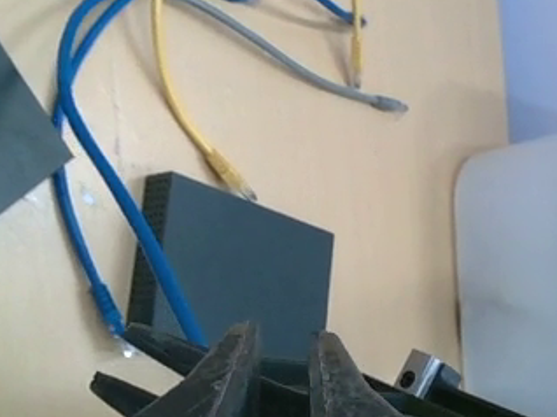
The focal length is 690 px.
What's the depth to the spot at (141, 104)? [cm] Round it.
About 41 centimeters
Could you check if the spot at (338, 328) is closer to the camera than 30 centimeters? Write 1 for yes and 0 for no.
0
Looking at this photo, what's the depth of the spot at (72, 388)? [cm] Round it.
About 36 centimeters
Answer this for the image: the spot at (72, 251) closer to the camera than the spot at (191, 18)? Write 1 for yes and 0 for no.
1
